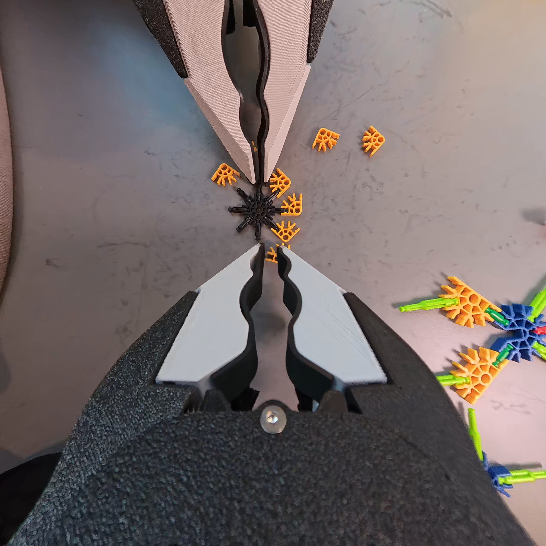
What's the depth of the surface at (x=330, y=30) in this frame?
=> 16.1 centimetres
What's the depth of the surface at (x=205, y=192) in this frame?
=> 16.2 centimetres
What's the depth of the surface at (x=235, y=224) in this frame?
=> 16.2 centimetres
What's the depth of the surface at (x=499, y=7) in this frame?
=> 15.8 centimetres
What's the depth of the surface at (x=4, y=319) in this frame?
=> 16.4 centimetres
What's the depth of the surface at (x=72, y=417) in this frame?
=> 16.2 centimetres
